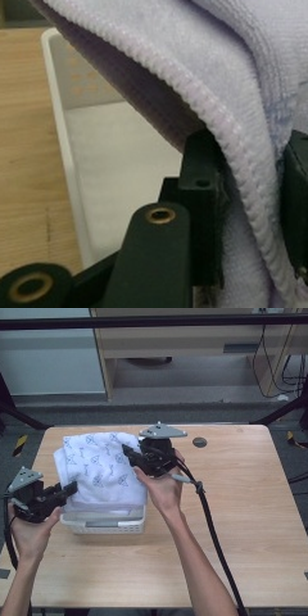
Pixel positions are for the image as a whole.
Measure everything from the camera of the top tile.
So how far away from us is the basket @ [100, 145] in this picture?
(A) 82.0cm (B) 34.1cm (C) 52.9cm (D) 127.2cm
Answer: B
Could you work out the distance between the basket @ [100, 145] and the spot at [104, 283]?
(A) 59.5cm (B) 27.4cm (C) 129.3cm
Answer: B
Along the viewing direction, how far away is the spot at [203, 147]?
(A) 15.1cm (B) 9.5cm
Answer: B
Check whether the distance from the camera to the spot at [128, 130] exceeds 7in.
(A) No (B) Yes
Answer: B
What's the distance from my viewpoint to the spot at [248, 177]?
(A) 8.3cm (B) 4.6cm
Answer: A
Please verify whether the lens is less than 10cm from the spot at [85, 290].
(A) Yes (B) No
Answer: A
